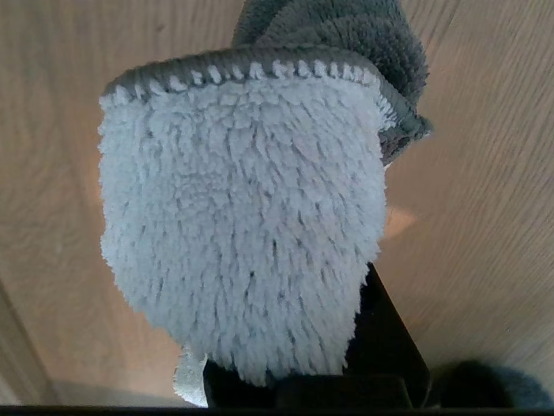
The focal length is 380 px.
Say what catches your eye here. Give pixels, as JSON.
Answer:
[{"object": "cloth", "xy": [240, 219]}]

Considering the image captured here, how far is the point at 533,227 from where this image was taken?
0.32 metres

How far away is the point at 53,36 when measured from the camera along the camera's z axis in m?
0.23

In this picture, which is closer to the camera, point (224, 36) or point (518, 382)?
point (224, 36)

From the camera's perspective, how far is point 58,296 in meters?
0.41

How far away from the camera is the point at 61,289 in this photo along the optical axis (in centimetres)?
40.5

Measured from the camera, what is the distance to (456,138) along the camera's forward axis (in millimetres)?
268

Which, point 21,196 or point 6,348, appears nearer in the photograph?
point 21,196

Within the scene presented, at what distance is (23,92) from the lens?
25.5 cm

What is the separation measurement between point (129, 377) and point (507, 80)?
22.17 inches

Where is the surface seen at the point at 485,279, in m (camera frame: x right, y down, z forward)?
(0.195, 0.067, 0.356)

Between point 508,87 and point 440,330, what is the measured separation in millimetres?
271

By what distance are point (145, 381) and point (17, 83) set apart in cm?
44.6

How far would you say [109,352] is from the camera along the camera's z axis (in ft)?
1.60

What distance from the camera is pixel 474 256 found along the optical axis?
340mm

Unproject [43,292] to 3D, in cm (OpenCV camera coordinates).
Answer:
(-26.4, 9.5, 41.2)

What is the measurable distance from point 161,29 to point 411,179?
0.20m

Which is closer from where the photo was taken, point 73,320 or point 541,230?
point 541,230
